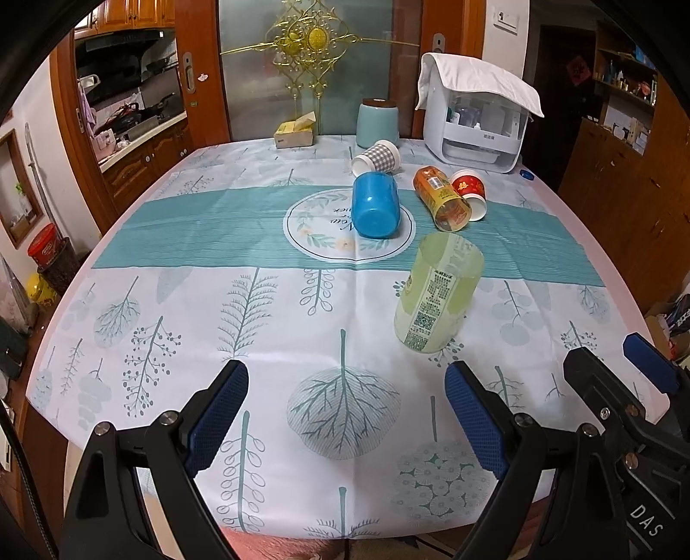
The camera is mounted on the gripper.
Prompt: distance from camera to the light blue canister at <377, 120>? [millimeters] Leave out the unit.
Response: 552

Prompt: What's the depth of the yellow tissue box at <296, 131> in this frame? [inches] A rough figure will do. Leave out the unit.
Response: 24

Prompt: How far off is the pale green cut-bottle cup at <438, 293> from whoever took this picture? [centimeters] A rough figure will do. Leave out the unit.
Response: 20

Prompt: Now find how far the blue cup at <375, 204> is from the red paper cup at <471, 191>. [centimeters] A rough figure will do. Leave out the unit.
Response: 18

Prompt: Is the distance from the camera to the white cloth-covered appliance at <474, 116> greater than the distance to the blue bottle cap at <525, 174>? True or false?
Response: False.

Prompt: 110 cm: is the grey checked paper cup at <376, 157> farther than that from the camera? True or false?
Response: False.

